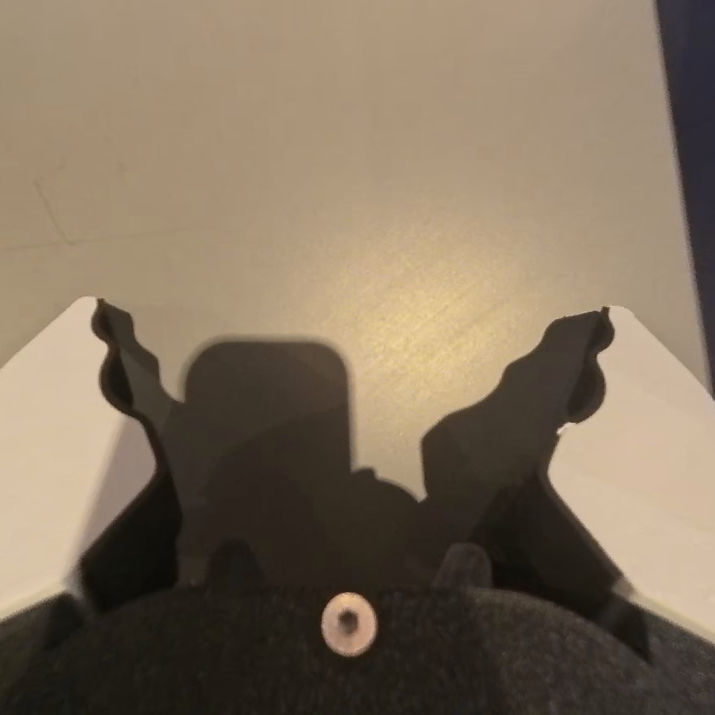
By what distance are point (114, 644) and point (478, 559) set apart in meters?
0.043

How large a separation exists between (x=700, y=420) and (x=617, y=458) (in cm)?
2.1

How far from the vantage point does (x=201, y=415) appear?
0.432ft

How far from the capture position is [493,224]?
0.439 feet

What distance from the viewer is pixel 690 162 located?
0.443 ft

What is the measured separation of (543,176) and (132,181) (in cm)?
12.7

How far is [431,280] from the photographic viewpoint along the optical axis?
133 mm

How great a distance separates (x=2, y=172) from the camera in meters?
0.131

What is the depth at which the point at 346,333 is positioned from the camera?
0.133m

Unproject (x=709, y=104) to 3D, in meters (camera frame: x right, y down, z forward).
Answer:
(0.111, -0.081, 0.135)

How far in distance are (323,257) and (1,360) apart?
0.099m

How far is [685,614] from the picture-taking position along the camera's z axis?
0.058 m

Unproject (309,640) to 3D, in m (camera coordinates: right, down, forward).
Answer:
(-0.005, 0.030, 0.051)

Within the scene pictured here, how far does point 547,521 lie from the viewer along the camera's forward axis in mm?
71

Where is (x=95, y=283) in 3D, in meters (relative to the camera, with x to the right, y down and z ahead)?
(-0.079, -0.023, 0.131)

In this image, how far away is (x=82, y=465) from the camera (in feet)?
0.237
